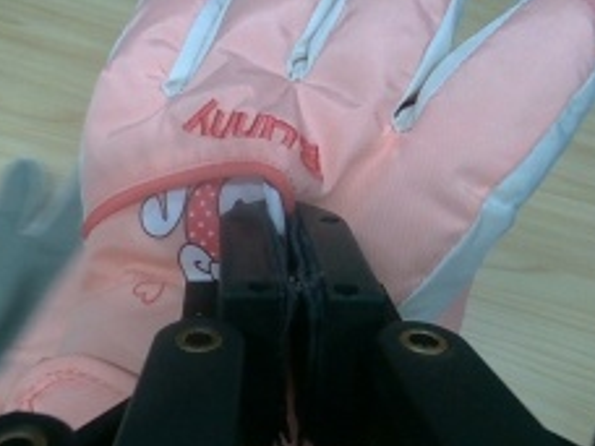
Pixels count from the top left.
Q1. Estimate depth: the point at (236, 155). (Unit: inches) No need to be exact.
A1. 5 in

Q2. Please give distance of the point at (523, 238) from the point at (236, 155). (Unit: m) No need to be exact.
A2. 0.26 m

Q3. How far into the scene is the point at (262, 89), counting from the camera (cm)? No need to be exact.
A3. 13 cm

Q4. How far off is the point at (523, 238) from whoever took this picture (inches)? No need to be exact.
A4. 13 in

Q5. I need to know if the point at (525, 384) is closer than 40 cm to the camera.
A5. yes

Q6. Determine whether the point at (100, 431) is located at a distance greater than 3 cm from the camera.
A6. yes

